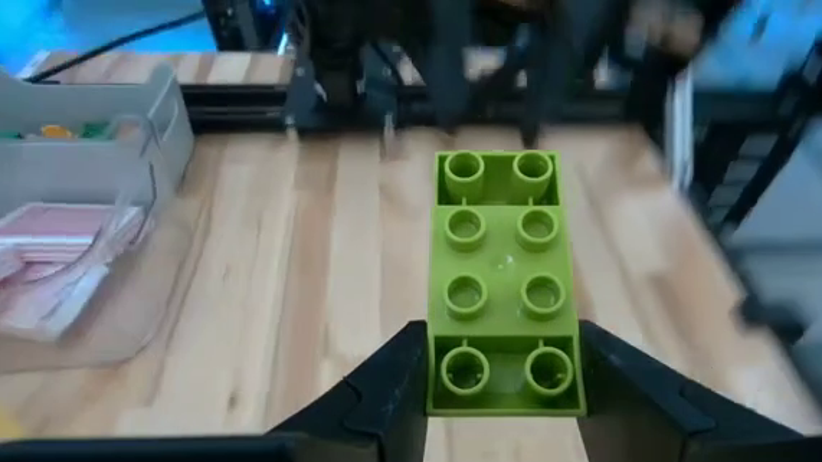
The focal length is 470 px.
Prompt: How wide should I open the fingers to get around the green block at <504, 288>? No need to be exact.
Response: My estimate is 31 millimetres.

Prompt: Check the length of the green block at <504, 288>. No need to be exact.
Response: Looks like 62 millimetres.

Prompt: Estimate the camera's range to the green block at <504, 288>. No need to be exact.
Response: Close to 102 millimetres.

